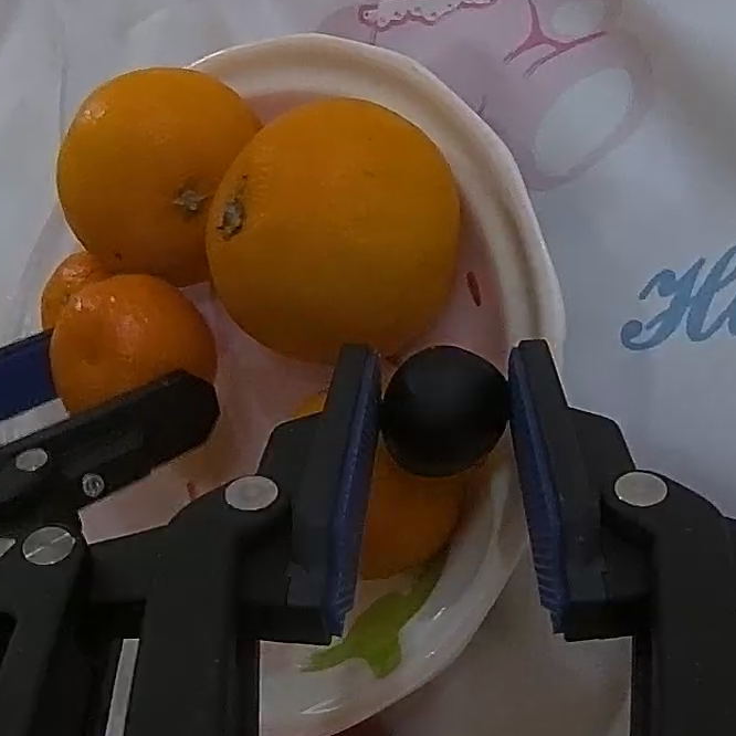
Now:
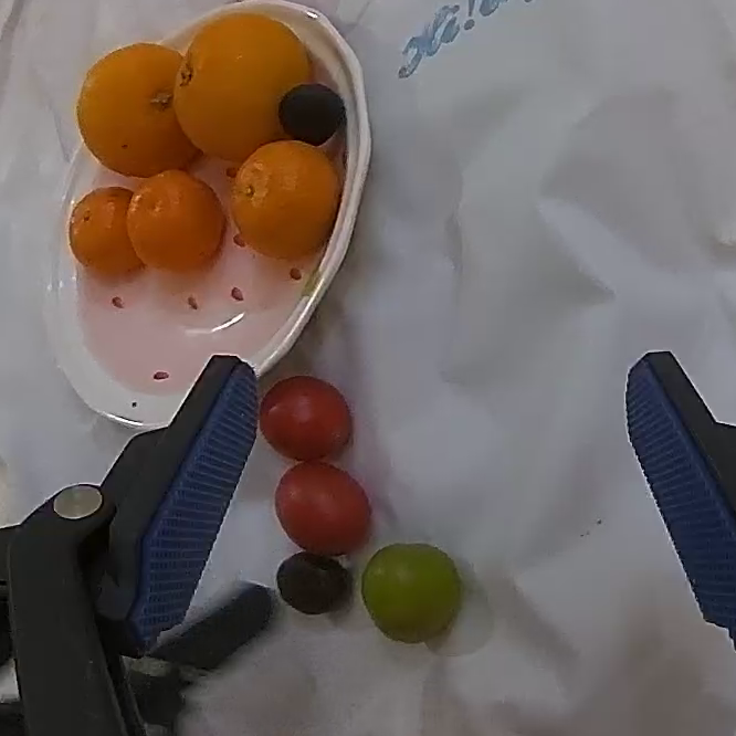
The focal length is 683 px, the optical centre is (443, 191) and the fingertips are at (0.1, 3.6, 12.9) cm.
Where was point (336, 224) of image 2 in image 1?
[445, 587]
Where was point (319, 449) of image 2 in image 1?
out of view
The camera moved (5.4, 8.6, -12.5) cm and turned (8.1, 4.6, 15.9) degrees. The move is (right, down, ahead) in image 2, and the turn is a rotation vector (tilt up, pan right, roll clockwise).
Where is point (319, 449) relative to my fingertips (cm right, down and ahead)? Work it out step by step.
Match in image 1: out of view, so can't triangulate
Depth ≈ 21.9 cm
Right of the camera ≈ -4.2 cm
Down from the camera ≈ 8.8 cm
From the fingertips = (right, down, depth) - fingertips = (-4.2, 8.8, 21.9) - (0.1, 3.6, 12.9) = (-4.3, 5.2, 9.0) cm
Between the fingers? no
